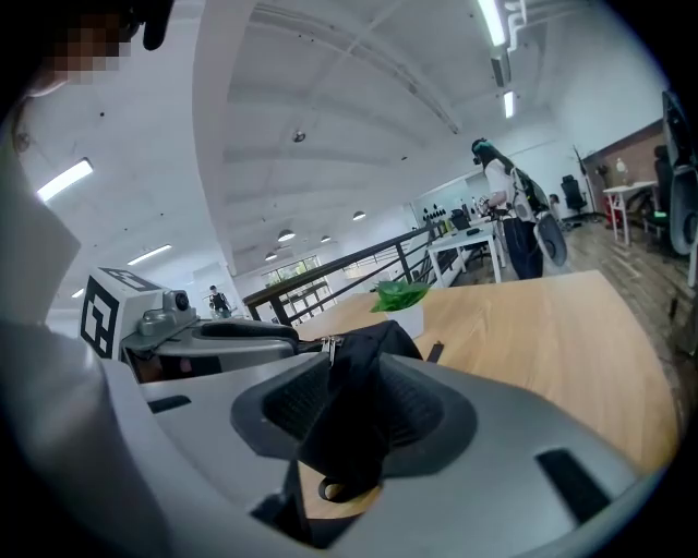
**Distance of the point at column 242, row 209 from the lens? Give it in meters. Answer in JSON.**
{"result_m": 4.29}

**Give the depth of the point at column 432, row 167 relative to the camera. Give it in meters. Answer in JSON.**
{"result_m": 4.89}

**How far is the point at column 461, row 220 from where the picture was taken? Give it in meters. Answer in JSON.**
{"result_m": 2.73}

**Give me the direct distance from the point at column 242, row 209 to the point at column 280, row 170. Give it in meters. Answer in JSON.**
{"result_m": 1.82}

